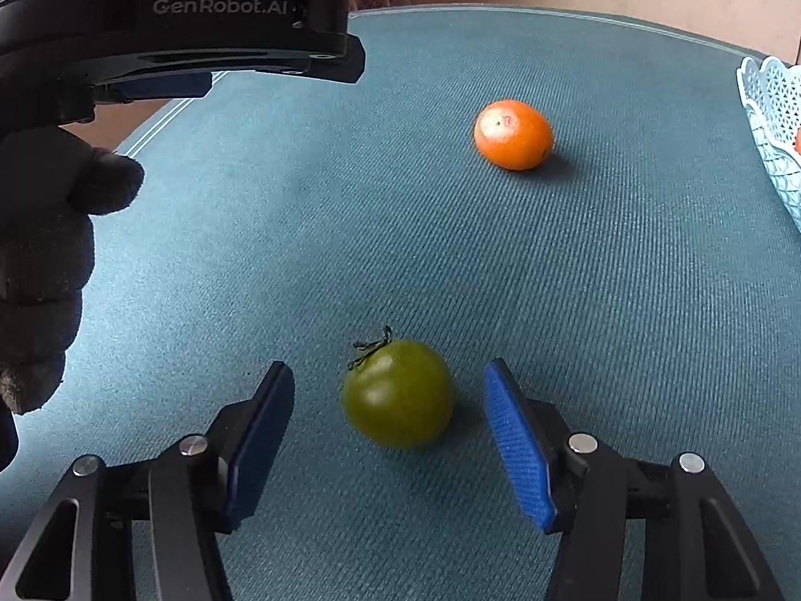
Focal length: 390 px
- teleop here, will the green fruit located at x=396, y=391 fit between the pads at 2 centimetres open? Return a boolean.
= False
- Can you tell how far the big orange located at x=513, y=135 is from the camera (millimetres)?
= 176
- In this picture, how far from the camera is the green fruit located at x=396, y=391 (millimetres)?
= 107
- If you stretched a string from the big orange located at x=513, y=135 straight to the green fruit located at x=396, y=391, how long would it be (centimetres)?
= 13.4
